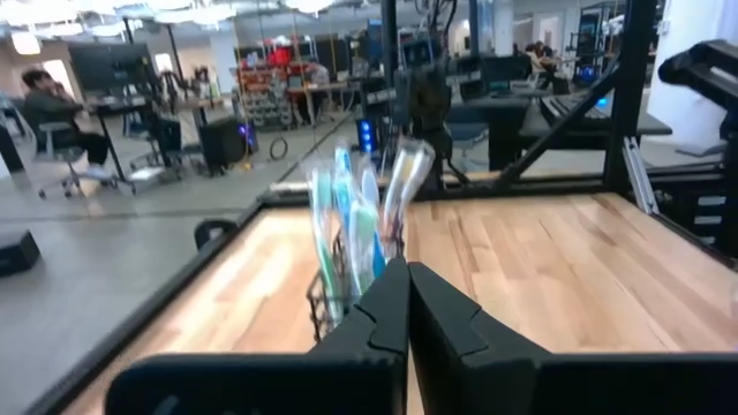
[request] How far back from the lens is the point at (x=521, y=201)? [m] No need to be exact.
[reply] About 0.75 m from the camera.
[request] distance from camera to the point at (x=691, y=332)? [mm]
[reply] Maybe 399 mm.
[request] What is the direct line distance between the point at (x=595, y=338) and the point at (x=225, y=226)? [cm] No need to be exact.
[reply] They're about 62 cm apart.
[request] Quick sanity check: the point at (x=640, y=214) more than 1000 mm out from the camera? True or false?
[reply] false
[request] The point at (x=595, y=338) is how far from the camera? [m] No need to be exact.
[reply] About 0.40 m.
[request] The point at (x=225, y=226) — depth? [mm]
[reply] Close to 714 mm.
